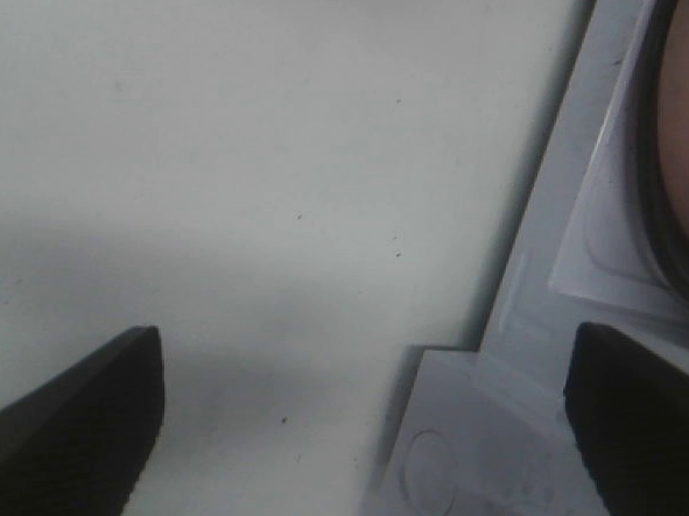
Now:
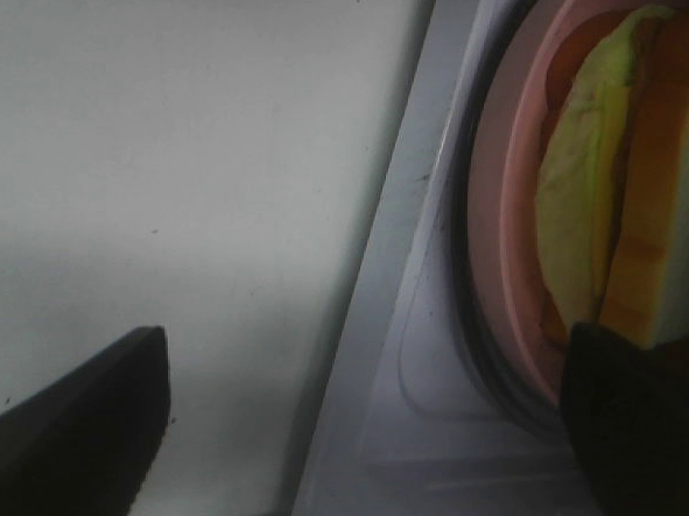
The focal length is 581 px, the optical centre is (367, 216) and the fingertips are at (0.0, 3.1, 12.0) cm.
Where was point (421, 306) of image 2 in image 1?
[605, 173]
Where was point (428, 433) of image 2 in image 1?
[601, 281]
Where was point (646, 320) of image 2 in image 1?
out of view
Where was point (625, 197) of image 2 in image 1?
out of view
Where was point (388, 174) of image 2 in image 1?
[576, 67]
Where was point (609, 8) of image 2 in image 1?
out of view
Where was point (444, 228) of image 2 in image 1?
[628, 110]
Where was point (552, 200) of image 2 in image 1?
out of view
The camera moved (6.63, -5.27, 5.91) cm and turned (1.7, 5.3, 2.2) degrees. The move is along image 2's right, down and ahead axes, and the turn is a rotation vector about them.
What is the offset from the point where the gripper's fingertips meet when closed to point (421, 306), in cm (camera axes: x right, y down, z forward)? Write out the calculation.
Same point in image 1: (605, 173)
Lens distortion: small
Without the rotation = (605, 173) rotated by (-1.7, -5.3, -2.2) degrees = (543, 184)
Disparity in x = 543 - 421 = 122 px
Pixels from centre = 543 - 367 = 176 px
Depth = (focal length * move right - pixels from centre * move ahead) / disparity = (581 * 6.63 - 176 * 5.91) / 122 = (3852.03 - 1040.16) / 122 = 2811.87 / 122 = 23.0 cm
Right of the camera = (x - centre x) * depth / focal length = (421 - 367) * 23.0 / 581 = 2.1 cm
Down from the camera = (y - centre y) * depth / focal length = (306 - 216) * 23.0 / 581 = 3.6 cm
From the fingertips = (right, down, depth) - fingertips = (2.1, 3.6, 23.0) - (0.0, 3.1, 12.0) = (2.1, 0.5, 11.0) cm
Between the fingers? no
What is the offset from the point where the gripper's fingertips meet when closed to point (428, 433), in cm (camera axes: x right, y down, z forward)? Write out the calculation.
Same point in image 1: (601, 281)
Lens distortion: small
Without the rotation = (601, 281) rotated by (-1.7, -5.3, -2.2) degrees = (544, 288)
Disparity in y = 288 - 433 = -145 px
Pixels from centre = 288 - 216 = 72 px
Depth = (focal length * move down - pixels from centre * move ahead) / disparity = (581 * (-5.27) - 72 * 5.91) / (-145) = (-3061.87 - 425.52) / (-145) = -3487.39 / (-145) = 24.1 cm
Right of the camera = (x - centre x) * depth / focal length = (428 - 367) * 24.1 / 581 = 2.5 cm
Down from the camera = (y - centre y) * depth / focal length = (433 - 216) * 24.1 / 581 = 9.0 cm
From the fingertips = (right, down, depth) - fingertips = (2.5, 9.0, 24.1) - (0.0, 3.1, 12.0) = (2.5, 5.9, 12.1) cm
Between the fingers? no
